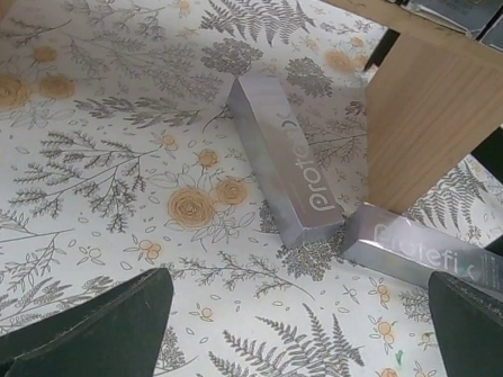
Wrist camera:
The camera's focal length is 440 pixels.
<question>Determine how far the end effector tips are from the silver toothpaste box seen at <307, 216>.</question>
<answer>222 mm</answer>
